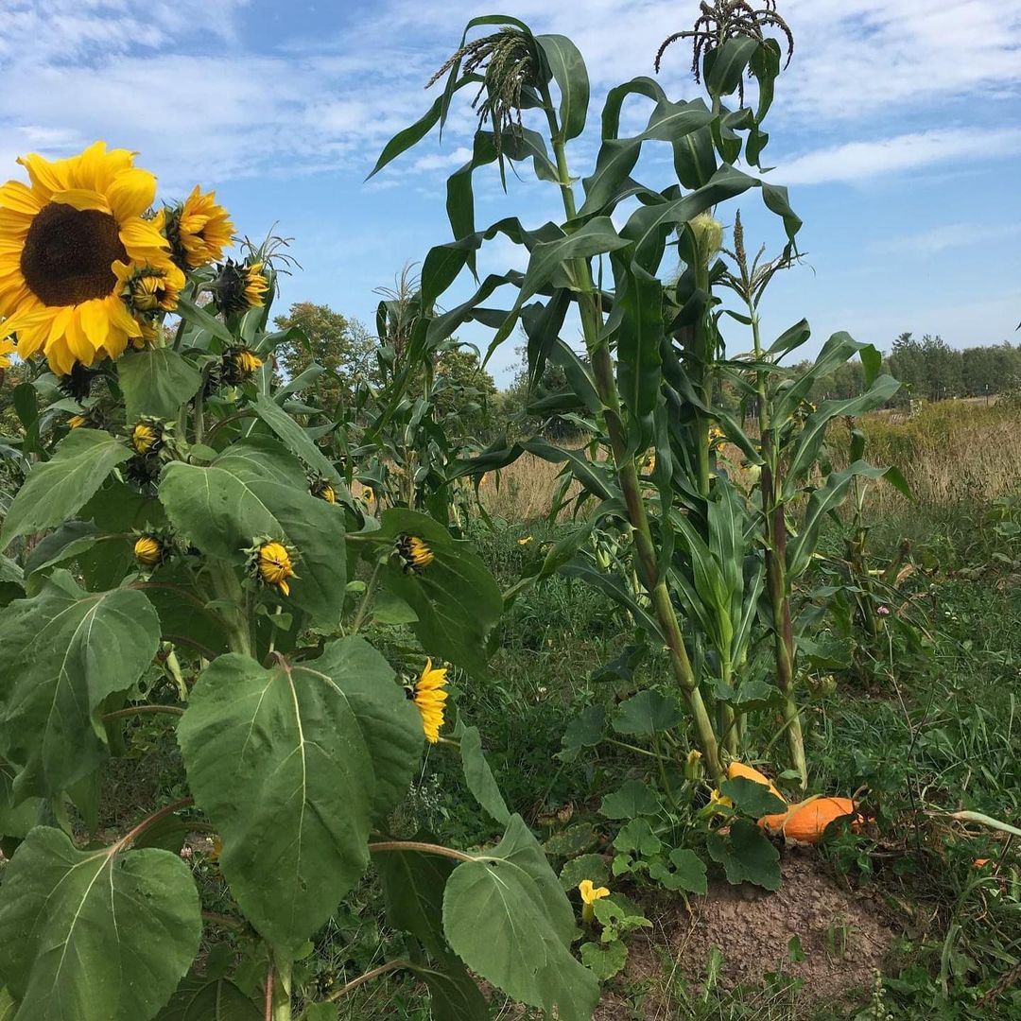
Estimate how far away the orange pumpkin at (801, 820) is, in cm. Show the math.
Edges: (772, 832), (851, 799)
Physical size ≈ 24.4 cm
Apparent size = sqrt((851 - 772)^2 + (832 - 799)^2) = 86 px
Focal length ≈ 880 px
Depth = focal length * physical size / apparent size = 880 * 24.4 / 86 = 249.7 cm
